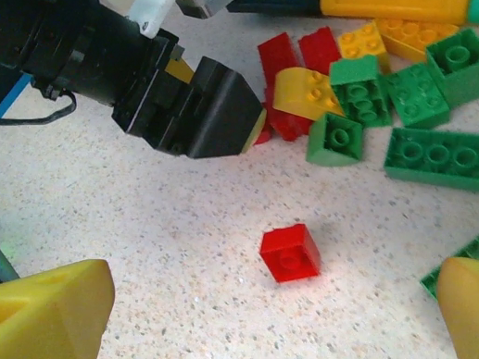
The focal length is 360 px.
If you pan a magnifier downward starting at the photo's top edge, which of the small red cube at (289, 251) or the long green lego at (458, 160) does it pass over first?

the long green lego

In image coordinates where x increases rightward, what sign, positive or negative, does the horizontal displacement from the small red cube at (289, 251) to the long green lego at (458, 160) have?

positive

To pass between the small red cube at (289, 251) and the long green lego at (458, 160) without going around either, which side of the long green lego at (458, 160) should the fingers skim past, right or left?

left

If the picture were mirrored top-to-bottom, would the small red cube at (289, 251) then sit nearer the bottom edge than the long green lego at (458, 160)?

no

